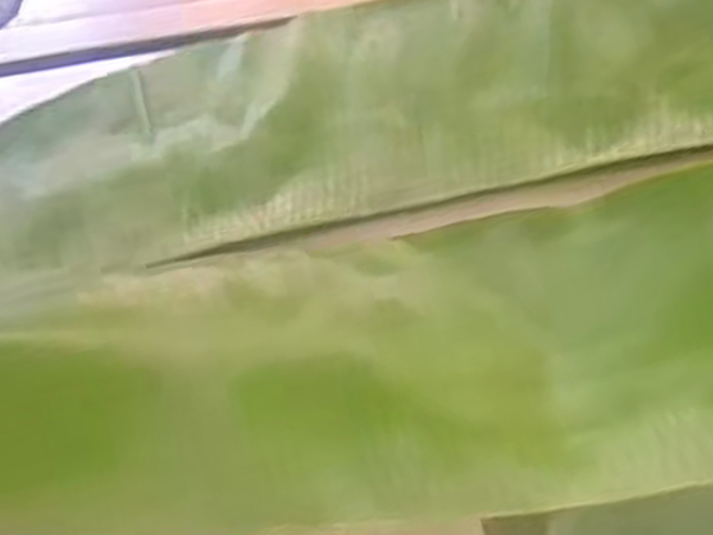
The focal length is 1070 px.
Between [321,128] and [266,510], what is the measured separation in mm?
401

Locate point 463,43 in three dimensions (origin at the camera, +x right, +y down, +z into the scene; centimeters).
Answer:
(8.9, -18.4, 86.9)

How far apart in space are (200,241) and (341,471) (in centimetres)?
32.5

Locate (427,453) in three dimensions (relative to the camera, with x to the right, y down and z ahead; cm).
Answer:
(3.6, 9.4, 53.7)

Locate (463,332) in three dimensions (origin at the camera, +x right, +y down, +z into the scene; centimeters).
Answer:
(6.1, 3.7, 59.6)

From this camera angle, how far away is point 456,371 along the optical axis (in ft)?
1.89

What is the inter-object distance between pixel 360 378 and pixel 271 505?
0.08 metres

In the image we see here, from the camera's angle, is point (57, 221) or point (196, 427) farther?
point (57, 221)

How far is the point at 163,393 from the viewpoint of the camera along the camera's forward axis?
0.53m

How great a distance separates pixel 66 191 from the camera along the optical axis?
85.8cm

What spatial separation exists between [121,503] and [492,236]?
0.900 ft

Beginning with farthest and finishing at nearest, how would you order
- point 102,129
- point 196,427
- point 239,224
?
point 102,129, point 239,224, point 196,427

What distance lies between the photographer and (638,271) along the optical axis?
24.09 inches

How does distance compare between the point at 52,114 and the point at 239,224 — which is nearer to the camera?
the point at 239,224

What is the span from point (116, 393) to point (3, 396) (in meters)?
0.05

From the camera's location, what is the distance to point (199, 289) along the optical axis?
0.59m

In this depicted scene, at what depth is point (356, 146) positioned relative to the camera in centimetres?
83.6

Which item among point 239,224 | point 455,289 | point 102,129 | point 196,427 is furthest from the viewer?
point 102,129

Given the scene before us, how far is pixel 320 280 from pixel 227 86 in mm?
320

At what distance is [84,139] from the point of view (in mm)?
906

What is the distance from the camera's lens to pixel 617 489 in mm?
537

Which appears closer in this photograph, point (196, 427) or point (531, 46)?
point (196, 427)

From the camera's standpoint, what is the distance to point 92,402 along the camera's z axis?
527 mm
